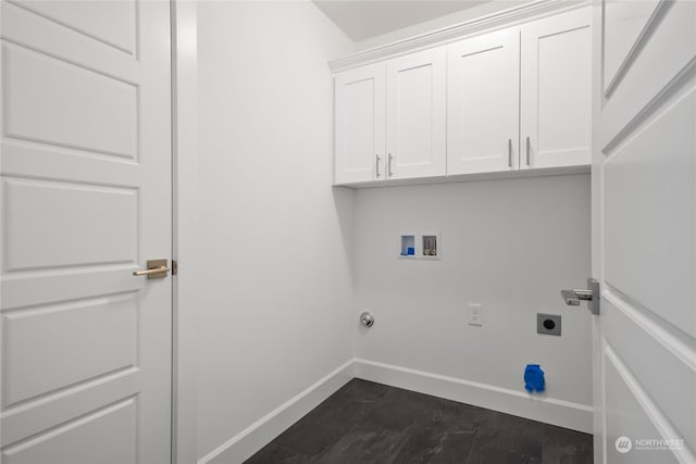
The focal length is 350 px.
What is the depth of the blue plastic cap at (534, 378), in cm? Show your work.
Edges: (534, 364), (534, 393)
True size ≈ 16.5 cm
Apparent size = 393 − 364 = 29 px
Distance = focal length × true size ÷ apparent size = 350 × 16.5 ÷ 29 = 199.1 cm
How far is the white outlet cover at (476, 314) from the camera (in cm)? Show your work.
Edges: (476, 303), (475, 326)
True size ≈ 14.0 cm
Apparent size = √((476 − 475)² + (326 − 303)²) = 23 px
Distance = focal length × true size ÷ apparent size = 350 × 14.0 ÷ 23 = 213.0 cm
